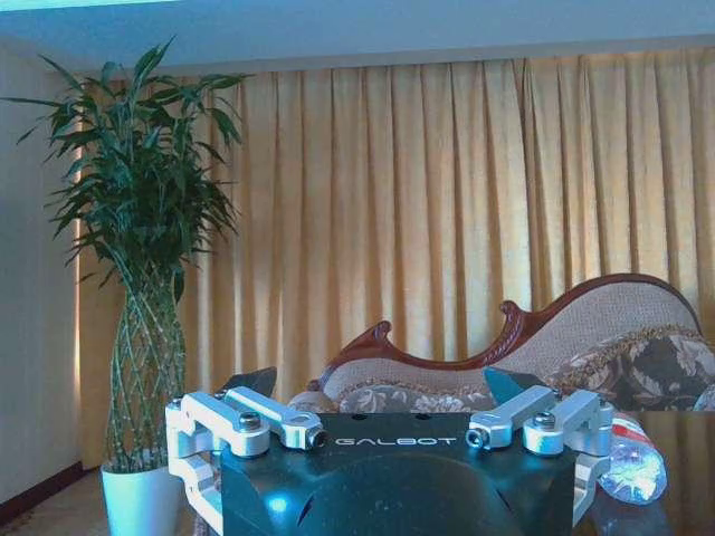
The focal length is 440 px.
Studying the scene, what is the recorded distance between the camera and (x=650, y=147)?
2485 mm

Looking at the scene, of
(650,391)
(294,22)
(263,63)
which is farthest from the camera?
(263,63)

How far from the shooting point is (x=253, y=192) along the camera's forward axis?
2.582 meters

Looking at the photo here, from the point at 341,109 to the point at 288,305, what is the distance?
1.184 metres

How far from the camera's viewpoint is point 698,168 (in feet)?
8.092

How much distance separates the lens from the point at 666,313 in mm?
1833

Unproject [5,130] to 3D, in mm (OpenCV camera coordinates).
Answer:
(-1728, -699, 2126)

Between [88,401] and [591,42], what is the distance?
136.06 inches

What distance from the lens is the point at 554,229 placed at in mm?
2489

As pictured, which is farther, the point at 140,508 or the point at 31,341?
the point at 31,341

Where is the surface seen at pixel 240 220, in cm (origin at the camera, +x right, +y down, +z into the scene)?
(-69.7, -31.1, 257.4)

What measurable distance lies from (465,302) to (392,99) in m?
1.243

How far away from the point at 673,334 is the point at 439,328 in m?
1.110

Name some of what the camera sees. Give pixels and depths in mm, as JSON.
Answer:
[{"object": "bottle", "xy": [632, 463], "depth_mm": 460}]

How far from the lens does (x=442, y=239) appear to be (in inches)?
98.28

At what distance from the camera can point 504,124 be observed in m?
2.503

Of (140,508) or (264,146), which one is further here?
(264,146)

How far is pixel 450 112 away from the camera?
253.5cm
